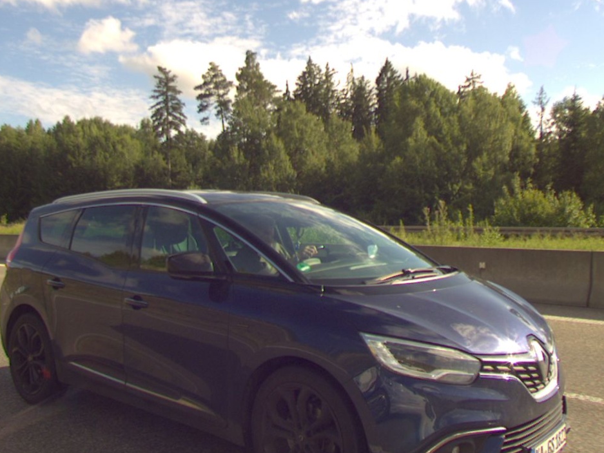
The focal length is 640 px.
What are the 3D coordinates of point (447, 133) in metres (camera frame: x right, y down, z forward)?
(13.68, -8.59, 61.17)

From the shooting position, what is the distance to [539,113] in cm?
6303

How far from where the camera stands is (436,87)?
66.7 m

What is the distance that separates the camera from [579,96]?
194 ft

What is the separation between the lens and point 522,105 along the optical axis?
210 feet

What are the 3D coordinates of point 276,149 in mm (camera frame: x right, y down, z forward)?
(-3055, -8826, 75023)

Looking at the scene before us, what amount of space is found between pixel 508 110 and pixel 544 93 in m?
8.41

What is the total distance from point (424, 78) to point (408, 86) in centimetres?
219

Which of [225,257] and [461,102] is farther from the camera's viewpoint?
[461,102]

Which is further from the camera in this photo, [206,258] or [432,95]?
[432,95]

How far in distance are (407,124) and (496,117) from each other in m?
12.3

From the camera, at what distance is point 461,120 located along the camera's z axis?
215 ft

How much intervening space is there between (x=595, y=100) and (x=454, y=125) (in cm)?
1247

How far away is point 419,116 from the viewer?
6497 cm

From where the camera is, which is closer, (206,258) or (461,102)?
(206,258)

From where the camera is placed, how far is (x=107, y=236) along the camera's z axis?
5.94 m

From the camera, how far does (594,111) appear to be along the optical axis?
56.3 m

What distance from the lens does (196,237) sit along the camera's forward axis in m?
6.11

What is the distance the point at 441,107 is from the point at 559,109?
11706 millimetres

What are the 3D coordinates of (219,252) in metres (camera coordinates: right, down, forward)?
(-0.77, 0.23, 5.98)

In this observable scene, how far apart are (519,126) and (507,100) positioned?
112 inches
